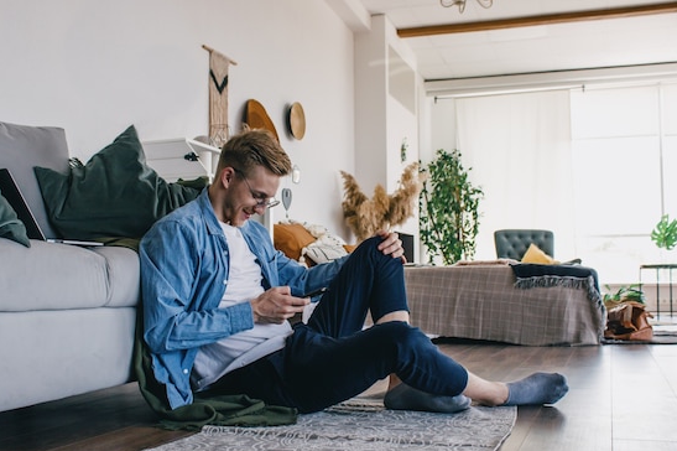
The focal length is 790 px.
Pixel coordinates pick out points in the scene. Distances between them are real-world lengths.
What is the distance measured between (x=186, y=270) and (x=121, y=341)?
26 centimetres

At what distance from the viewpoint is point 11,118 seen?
3.25 m

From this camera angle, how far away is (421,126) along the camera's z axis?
1017cm

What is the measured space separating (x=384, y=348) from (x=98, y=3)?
265 cm

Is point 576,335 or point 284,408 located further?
point 576,335

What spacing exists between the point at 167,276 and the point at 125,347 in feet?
0.74

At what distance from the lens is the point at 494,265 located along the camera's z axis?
16.4 ft

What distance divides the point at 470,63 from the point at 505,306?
209 inches

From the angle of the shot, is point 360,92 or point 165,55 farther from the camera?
point 360,92

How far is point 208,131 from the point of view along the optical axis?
4.94 m

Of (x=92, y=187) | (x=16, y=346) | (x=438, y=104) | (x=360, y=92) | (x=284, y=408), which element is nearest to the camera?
(x=16, y=346)

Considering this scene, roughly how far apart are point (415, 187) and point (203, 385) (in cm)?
539

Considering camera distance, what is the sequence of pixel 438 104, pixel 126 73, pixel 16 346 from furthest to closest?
1. pixel 438 104
2. pixel 126 73
3. pixel 16 346

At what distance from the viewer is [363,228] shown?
7.30 metres

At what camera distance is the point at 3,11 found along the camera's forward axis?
10.5 ft

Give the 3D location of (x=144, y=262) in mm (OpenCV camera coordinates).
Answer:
(-534, 100, 2174)

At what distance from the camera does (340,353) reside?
79.6 inches

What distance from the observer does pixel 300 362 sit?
210 cm

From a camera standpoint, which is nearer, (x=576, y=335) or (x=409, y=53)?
(x=576, y=335)

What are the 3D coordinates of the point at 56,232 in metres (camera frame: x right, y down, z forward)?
(-0.94, 0.02, 2.62)

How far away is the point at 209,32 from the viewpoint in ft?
16.3

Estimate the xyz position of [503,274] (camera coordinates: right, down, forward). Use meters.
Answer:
(1.01, 0.30, 4.87)

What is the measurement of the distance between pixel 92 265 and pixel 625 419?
1533 millimetres
